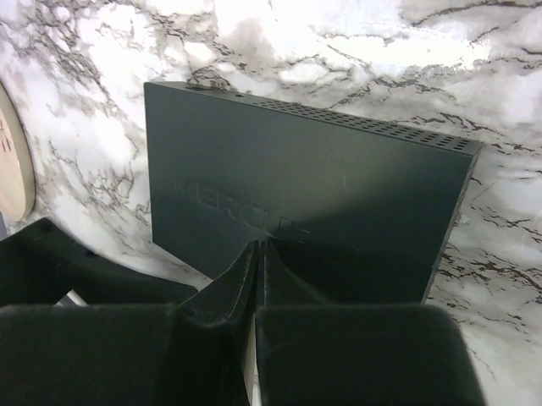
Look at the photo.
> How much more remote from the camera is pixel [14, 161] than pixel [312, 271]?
Just about 9.3 inches.
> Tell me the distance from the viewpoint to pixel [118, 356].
1.2 inches from the camera.
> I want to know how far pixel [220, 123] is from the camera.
It's 5.8 inches away.
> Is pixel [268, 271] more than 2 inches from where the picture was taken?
yes
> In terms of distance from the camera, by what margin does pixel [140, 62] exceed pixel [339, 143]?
It's 3.7 inches deeper.
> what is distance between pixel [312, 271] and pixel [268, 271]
It comes to 1.6 inches.
